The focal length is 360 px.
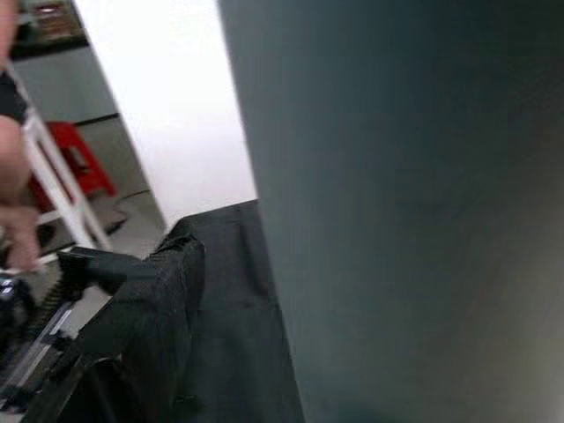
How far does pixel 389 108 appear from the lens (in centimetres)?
4.1

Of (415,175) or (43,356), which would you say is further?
(43,356)

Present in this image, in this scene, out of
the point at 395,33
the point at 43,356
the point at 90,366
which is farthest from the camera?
the point at 43,356

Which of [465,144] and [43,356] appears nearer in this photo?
[465,144]

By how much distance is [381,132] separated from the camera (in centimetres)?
4.2

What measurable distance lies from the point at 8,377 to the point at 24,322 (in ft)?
0.07

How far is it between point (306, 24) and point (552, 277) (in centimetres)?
4.8

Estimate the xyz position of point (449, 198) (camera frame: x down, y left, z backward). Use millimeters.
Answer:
(-1, -22, -46)

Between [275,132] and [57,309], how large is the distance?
0.562 feet

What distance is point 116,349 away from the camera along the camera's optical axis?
0.06 meters

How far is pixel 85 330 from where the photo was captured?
0.07m

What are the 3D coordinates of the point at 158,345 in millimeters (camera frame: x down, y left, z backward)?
(27, 24, -68)

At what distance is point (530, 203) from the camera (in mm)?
47

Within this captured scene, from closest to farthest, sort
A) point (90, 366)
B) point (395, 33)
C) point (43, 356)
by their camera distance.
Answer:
1. point (395, 33)
2. point (90, 366)
3. point (43, 356)

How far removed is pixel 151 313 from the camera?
6.9 centimetres

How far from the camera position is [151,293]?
0.07 m

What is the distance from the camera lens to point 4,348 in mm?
151

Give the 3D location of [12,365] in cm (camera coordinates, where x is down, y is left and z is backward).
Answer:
(6.7, 11.4, -15.0)

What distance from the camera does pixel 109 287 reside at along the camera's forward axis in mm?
174

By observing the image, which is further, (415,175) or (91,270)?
(91,270)

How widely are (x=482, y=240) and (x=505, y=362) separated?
0.03 meters
